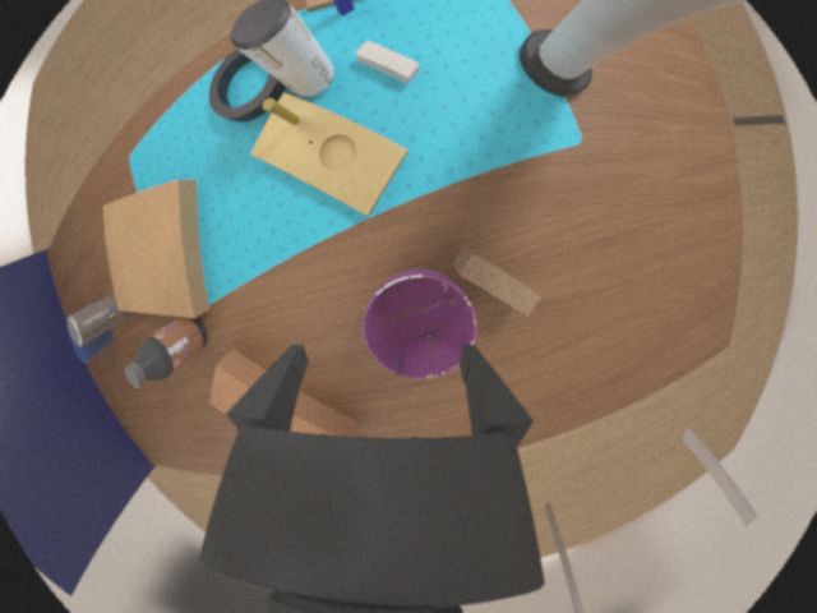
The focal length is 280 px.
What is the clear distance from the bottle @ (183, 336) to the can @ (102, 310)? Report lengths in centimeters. 14.8cm.
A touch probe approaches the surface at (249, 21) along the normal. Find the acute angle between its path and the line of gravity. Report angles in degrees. 0°.
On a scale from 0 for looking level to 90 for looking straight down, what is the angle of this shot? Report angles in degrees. 70°.
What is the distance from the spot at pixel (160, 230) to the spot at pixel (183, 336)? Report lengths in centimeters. 14.7cm.
